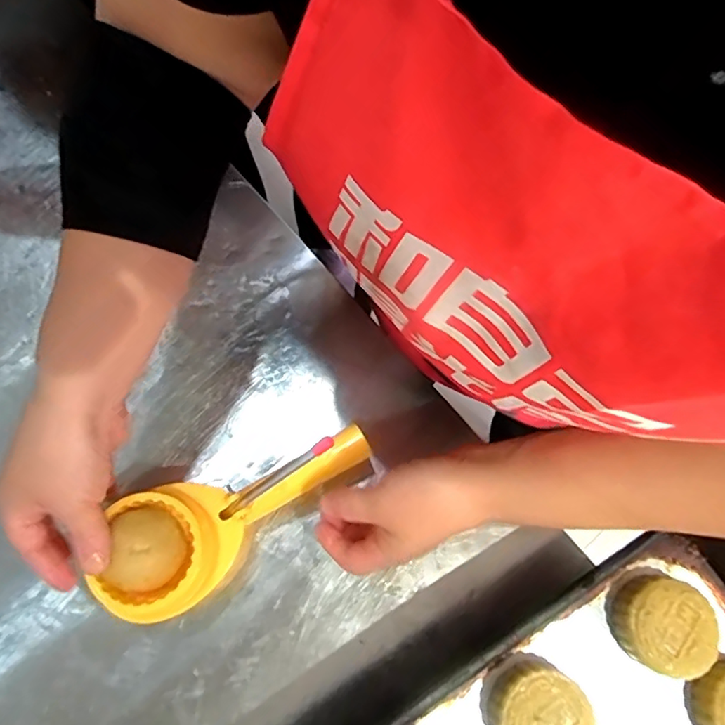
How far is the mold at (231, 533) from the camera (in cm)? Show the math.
Edge pixels: (107, 519), (365, 438)
True span ~ 19.2 cm
Span in the image = sqrt((365 - 107)**2 + (519 - 438)**2) = 270 px
Focal length ~ 550 px
Distance from the camera = focal length * true span / span in the image = 550 * 19.2 / 270 = 39.1 cm
